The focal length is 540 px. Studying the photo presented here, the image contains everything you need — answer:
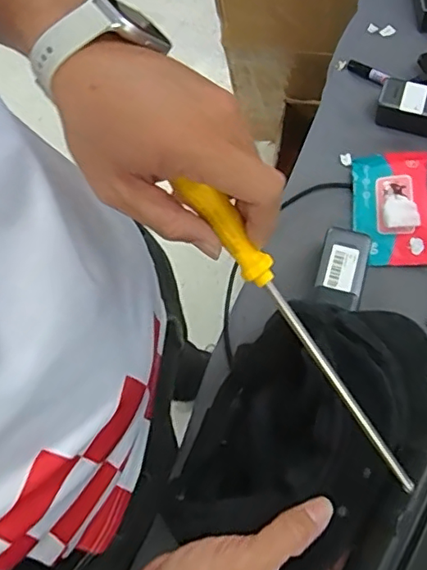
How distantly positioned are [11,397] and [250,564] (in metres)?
0.17

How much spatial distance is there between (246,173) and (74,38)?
0.12 meters

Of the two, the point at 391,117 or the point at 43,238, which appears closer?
the point at 43,238

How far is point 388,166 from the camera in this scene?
659mm

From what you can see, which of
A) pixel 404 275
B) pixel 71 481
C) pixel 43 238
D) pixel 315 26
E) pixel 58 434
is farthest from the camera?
pixel 315 26

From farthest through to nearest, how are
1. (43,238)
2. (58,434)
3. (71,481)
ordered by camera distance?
1. (71,481)
2. (58,434)
3. (43,238)

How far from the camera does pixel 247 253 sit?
0.31m

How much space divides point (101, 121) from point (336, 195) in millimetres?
464

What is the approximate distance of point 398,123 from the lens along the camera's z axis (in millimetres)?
676

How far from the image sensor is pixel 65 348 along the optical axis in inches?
12.77

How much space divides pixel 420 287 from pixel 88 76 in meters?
0.48

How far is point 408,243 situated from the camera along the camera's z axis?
631 mm

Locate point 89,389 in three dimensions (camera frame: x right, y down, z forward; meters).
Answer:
(-0.068, 0.054, 0.350)

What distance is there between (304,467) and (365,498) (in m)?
0.05

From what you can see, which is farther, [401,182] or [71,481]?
[401,182]

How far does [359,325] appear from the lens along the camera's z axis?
54.3 centimetres

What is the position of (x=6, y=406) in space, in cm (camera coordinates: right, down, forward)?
(-9.7, 5.2, 30.4)

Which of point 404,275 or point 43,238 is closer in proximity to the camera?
point 43,238

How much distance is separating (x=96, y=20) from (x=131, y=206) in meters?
0.10

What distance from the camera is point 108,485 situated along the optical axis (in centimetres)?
45.0

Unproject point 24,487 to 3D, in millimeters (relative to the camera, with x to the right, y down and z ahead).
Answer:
(-97, 101, 347)

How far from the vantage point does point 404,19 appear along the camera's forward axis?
749mm

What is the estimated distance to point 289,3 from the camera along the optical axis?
1064 mm
